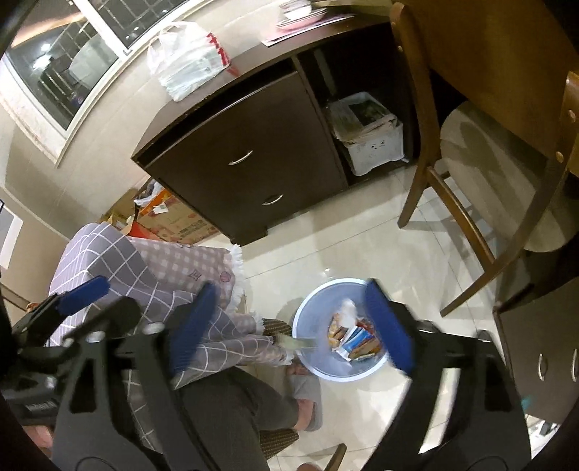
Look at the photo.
Question: Which of pixel (274, 275) and the white bottle located at (348, 310) is at the greater distance from the camera?
Answer: pixel (274, 275)

Question: Pixel (193, 155) — depth? Use cm.
Answer: 60.9 cm

Question: Pixel (364, 146): less than 59 cm from camera? (Y/N)
Answer: N

Question: Camera distance of pixel (305, 313)? Use cm.
Answer: 53.0 cm

Question: Answer this for the image: pixel (210, 276) closer to the camera than pixel (365, 378)? (Y/N)
Answer: Y

Question: Say the depth of pixel (386, 253). Use cm.
Answer: 74.5 cm

